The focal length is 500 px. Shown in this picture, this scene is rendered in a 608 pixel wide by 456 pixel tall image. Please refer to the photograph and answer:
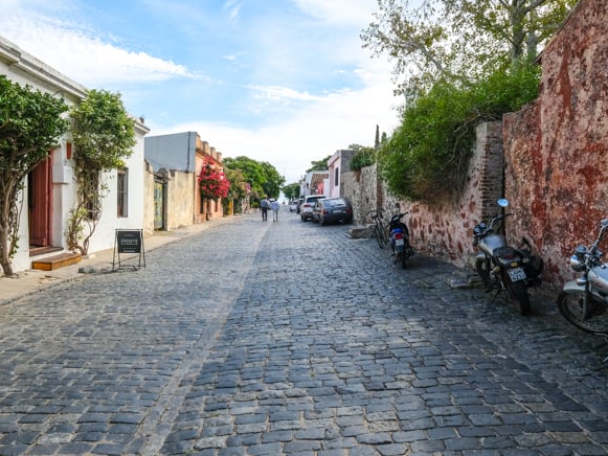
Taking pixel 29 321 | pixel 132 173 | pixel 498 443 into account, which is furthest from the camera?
pixel 132 173

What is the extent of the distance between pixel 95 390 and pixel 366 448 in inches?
89.5

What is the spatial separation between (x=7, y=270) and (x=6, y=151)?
85.4 inches

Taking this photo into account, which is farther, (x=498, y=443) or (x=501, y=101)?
(x=501, y=101)

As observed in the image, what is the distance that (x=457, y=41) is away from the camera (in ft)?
59.1

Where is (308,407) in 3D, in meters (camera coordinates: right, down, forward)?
(0.03, 1.30, 3.65)

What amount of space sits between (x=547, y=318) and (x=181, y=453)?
4602 millimetres

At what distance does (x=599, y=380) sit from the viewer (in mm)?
4009

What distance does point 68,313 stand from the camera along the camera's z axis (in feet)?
22.0

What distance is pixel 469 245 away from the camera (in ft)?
30.6

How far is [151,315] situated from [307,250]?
770cm

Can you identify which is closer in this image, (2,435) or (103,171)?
(2,435)

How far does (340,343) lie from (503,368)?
159cm

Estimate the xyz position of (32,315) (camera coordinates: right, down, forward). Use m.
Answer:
(-3.52, 1.13, 6.61)

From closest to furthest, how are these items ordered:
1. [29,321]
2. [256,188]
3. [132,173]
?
[29,321] → [132,173] → [256,188]

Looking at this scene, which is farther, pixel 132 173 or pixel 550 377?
pixel 132 173

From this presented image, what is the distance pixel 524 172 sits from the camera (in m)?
7.56

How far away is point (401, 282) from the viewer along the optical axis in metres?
8.55

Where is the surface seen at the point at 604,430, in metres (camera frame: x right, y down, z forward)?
(1.91, 1.28, 3.16)

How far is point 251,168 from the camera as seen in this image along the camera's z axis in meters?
73.1

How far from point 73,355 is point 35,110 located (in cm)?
526

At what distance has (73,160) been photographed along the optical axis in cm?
1217

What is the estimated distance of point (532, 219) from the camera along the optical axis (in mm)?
7298
